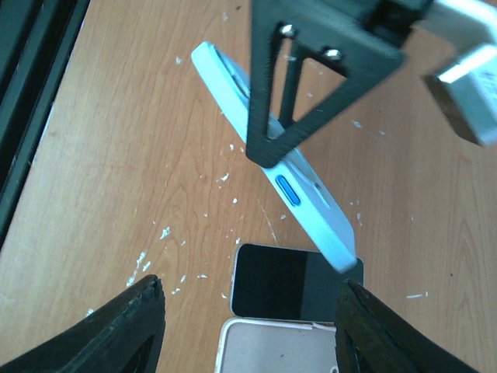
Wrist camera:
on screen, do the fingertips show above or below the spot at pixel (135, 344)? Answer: above
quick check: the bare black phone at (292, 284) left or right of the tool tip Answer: right
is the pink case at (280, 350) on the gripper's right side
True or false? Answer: true
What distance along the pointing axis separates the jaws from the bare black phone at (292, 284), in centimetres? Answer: 15.8 centimetres
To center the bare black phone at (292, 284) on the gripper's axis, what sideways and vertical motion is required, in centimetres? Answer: right by 4.1 centimetres; down by 16.0 centimetres
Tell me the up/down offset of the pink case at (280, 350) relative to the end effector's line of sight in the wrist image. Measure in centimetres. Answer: down by 21.0 centimetres
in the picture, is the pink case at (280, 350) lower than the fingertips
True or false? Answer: true
